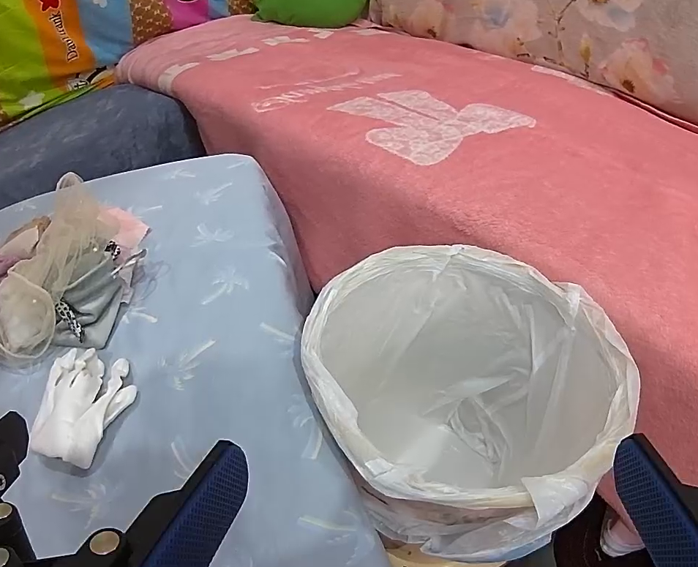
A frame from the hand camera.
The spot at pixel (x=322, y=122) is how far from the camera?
The spot at pixel (x=322, y=122) appears at a camera distance of 57.3 centimetres.
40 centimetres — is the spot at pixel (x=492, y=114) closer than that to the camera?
No
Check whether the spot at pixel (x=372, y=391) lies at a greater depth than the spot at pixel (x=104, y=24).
No
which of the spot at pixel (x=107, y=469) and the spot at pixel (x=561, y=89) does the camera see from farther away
Between the spot at pixel (x=107, y=469) and the spot at pixel (x=561, y=89), the more distant from the lens is the spot at pixel (x=561, y=89).
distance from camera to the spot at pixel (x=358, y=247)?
The scene depth at the spot at pixel (x=358, y=247) is 55.0 centimetres.
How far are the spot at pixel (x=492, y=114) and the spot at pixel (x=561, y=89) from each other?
The distance of the spot at pixel (x=492, y=114) from the spot at pixel (x=561, y=89) is about 27.7 centimetres.
